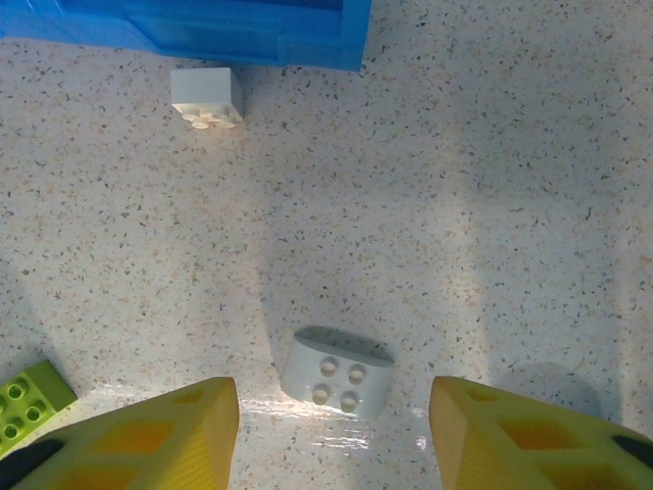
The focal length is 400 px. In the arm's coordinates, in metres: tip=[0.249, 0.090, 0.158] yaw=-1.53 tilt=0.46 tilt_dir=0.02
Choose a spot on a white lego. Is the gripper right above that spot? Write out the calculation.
White lego: at (207, 94)
Going straight down, the gripper lands at: (330, 307)
Offset right in the image: about -0.063 m
Offset up in the image: about 0.117 m
Image right, in the arm's axes = (cos(yaw), sin(yaw)) = (cos(-1.53), sin(-1.53)) = (0.041, -0.999)
Image up, in the arm's axes = (-sin(yaw), cos(yaw)) = (0.999, 0.041)
Move = offset right * image right + offset up * image up = -0.063 * (0.041, -0.999) + 0.117 * (0.999, 0.041) = (0.114, 0.068) m
Target = tip + move = (0.249, 0.090) + (0.114, 0.068) = (0.363, 0.158) m
Distance to move = sqrt(0.114^2 + 0.068^2) = 0.133 m
Lined up (within 0.02 m)? 0.133 >= 0.02, so no
